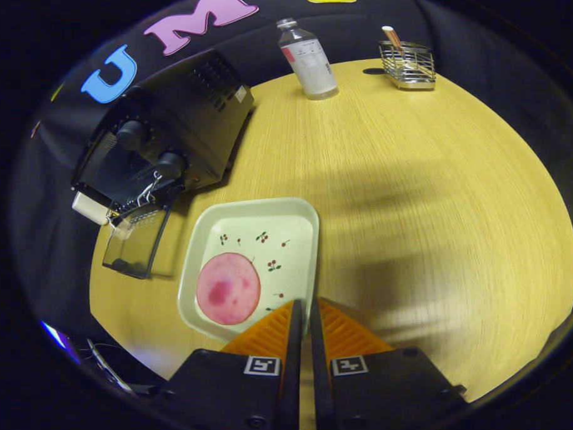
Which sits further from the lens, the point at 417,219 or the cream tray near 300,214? The cream tray near 300,214.
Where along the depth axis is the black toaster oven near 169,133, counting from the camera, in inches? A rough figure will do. About 7 in.
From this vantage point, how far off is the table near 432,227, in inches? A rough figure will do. About 5 in.
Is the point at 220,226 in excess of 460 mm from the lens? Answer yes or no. No.
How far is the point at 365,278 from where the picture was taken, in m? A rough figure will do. About 0.14 m.
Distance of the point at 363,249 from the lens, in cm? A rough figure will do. About 15 cm.
